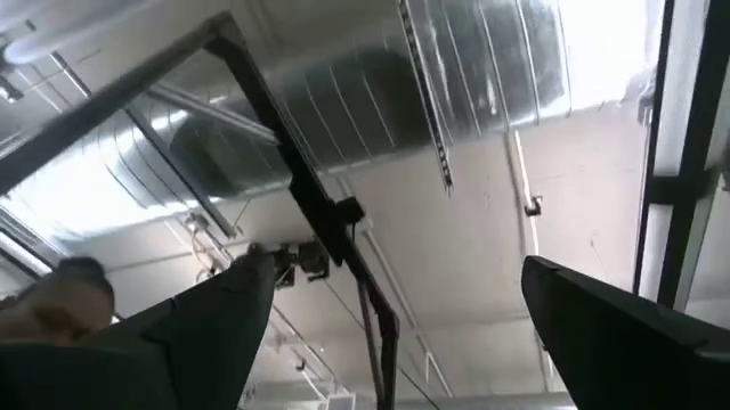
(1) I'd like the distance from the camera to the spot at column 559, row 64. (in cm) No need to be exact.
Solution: 91 centimetres from the camera.
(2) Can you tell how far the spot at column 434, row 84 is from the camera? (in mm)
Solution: The camera is 977 millimetres from the spot at column 434, row 84.
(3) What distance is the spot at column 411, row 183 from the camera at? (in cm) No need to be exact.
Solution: Somewhere near 171 centimetres.
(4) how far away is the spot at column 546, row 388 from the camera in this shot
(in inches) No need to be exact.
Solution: Depth: 128 inches.
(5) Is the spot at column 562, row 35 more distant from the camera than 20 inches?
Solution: Yes
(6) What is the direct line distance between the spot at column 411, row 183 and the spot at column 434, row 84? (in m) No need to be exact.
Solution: The distance is about 0.77 metres.
